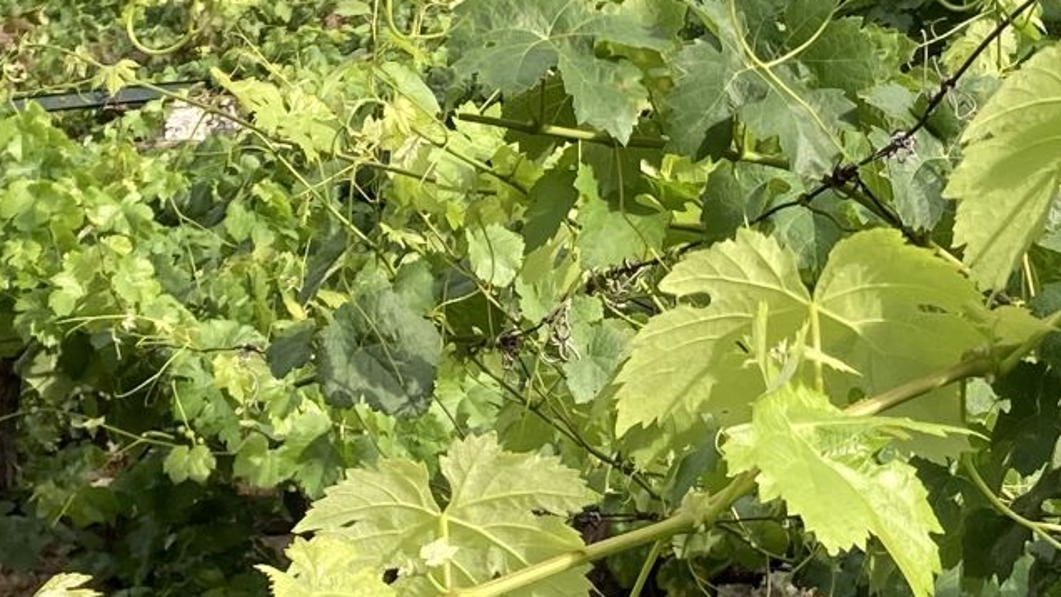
- the green grape leaf near (799,331) distance from viewpoint (mm): 1164
